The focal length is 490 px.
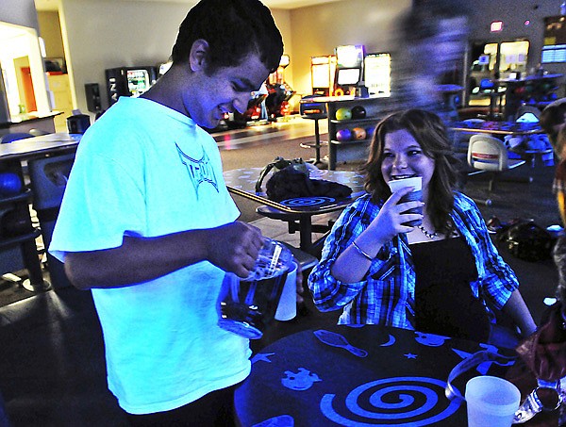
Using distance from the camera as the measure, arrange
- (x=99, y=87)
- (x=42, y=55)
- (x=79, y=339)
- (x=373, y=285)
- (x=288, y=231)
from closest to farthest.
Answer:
(x=373, y=285), (x=79, y=339), (x=288, y=231), (x=42, y=55), (x=99, y=87)

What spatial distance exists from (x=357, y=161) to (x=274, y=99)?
6.59m

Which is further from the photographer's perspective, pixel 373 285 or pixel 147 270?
pixel 373 285

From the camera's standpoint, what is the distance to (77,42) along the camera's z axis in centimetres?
1119

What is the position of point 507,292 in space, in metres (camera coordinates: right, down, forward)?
(0.78, 0.27, 1.70)

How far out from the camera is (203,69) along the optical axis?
1.03 metres

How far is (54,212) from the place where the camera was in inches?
152

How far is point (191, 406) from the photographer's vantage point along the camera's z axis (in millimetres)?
1141

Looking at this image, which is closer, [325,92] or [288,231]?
[288,231]

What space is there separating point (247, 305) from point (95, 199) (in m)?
0.36

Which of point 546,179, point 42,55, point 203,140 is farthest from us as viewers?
point 42,55

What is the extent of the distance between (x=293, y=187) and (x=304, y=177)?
142mm

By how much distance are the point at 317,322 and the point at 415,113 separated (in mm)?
1819

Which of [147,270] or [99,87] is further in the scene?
[99,87]

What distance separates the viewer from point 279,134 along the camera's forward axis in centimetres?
1198

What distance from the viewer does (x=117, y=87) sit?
462 inches

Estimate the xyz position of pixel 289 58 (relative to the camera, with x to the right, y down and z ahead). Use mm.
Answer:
(191, -4824, 15352)

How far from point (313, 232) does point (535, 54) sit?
8.02 m

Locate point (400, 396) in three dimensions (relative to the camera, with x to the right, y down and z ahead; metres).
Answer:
(0.26, 0.40, 1.08)

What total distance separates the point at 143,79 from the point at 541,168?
29.4 ft

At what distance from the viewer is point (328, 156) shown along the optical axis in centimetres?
805

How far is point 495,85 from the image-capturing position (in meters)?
9.16

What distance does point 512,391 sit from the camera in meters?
0.89
